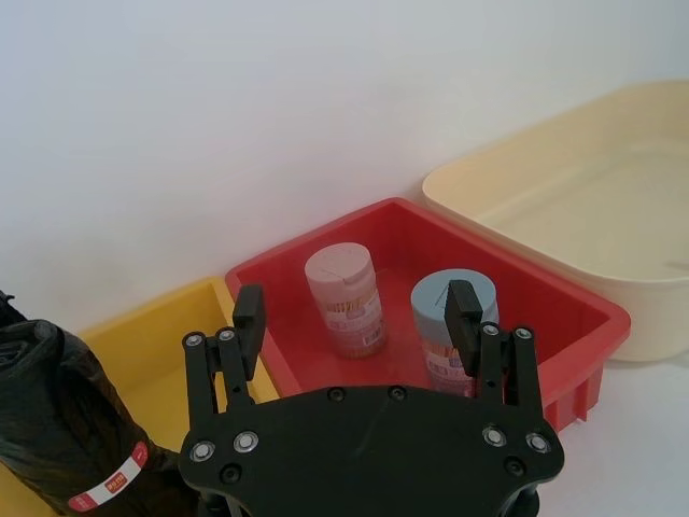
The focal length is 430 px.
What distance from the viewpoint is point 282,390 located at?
0.805 feet

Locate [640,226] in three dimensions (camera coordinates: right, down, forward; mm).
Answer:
(305, -34, 431)

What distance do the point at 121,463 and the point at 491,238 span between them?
0.275 metres

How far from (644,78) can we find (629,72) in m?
0.035

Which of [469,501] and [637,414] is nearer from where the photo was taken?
[469,501]

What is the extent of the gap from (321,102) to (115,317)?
0.250 m

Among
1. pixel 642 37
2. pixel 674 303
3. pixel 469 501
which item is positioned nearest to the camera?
pixel 469 501

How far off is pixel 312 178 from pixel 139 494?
0.274 m

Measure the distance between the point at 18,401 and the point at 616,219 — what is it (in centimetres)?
51.6

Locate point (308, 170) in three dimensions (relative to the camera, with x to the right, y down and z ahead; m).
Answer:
(-0.032, -0.080, 0.382)

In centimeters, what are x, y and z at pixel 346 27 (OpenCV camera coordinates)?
(0.2, -19.8, 35.8)

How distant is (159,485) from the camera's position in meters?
0.209

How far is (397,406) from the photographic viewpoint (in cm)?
11.1

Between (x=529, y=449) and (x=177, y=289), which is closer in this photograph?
(x=529, y=449)

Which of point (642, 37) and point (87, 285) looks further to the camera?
point (642, 37)

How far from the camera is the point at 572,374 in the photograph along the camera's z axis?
0.211 meters

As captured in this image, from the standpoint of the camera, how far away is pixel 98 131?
292 millimetres

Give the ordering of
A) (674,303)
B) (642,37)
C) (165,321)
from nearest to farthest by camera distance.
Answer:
1. (674,303)
2. (165,321)
3. (642,37)

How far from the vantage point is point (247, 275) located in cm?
37.7

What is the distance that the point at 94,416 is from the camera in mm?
177

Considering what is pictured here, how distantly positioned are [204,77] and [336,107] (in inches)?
4.56

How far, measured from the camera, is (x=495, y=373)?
0.138 m

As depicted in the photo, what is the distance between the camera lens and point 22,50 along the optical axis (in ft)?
0.848
